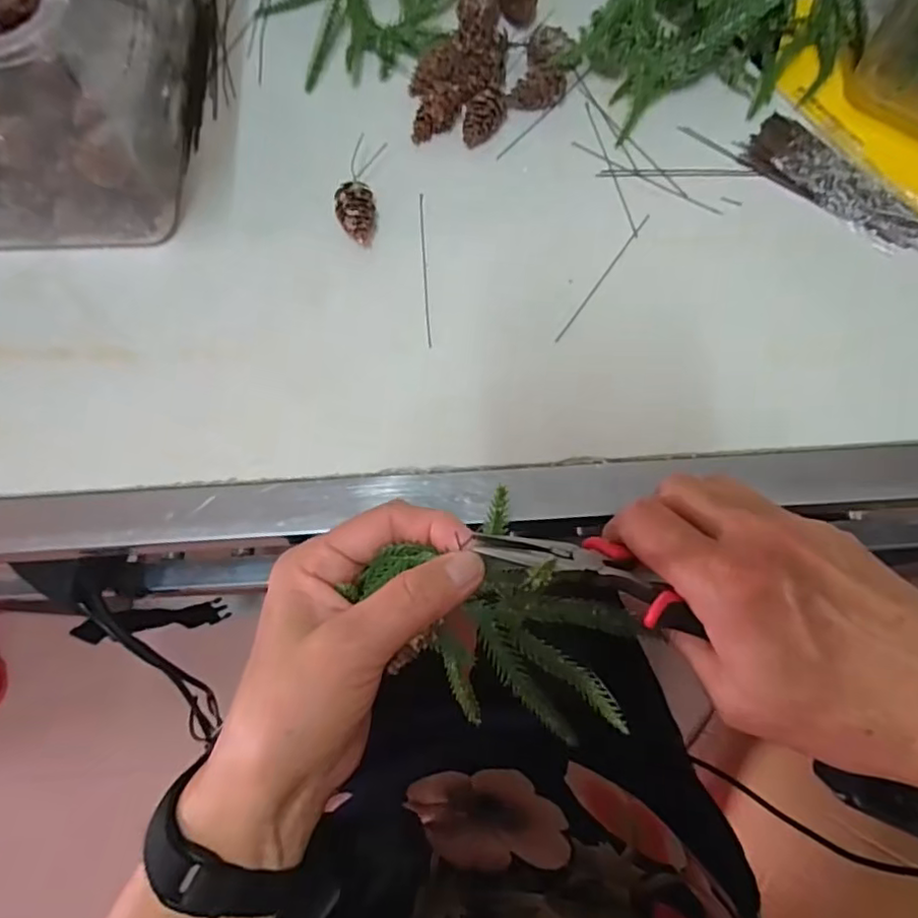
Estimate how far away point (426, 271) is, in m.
0.355
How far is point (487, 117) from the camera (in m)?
0.365
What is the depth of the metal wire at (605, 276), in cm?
35.4
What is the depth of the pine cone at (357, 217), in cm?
35.8
